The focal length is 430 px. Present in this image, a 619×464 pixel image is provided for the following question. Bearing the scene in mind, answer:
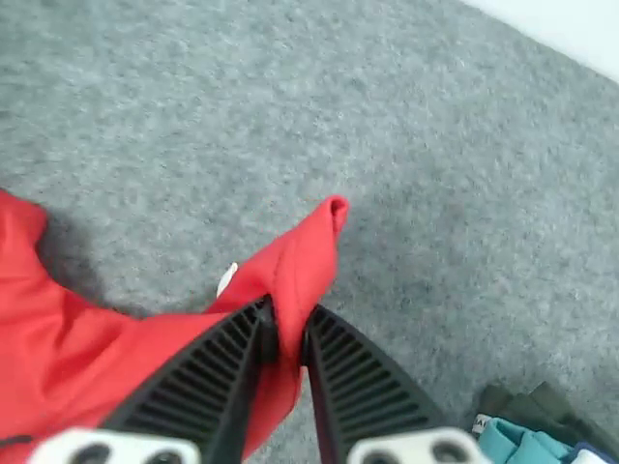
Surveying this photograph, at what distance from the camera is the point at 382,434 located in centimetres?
8.0

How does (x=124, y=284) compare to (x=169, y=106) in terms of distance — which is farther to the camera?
(x=169, y=106)

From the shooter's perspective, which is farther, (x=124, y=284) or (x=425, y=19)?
(x=425, y=19)

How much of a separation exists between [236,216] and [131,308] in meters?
0.067

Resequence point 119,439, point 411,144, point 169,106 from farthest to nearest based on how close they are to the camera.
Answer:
point 411,144 > point 169,106 > point 119,439

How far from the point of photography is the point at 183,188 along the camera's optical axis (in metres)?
0.224

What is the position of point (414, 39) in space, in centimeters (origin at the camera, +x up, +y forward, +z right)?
(12.4, 28.0, 6.1)

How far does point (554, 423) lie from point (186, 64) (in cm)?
26.0

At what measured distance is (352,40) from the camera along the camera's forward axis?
268mm

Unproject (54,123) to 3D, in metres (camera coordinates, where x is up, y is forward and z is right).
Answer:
(0.054, 0.215, -0.130)

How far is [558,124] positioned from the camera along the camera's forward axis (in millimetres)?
295

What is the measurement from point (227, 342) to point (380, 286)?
0.143m

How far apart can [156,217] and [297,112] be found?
97mm

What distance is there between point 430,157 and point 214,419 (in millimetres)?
216

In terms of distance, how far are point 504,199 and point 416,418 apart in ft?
0.714

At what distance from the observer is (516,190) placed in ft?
0.902

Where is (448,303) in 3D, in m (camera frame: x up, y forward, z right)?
(-0.040, 0.248, 0.073)

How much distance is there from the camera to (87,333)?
0.572 feet

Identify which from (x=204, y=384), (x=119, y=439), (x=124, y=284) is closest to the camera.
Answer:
(x=119, y=439)

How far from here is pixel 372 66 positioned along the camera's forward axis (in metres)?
0.268

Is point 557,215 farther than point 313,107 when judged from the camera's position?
Yes

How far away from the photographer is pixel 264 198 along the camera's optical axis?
0.233 meters

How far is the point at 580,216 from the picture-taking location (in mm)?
284
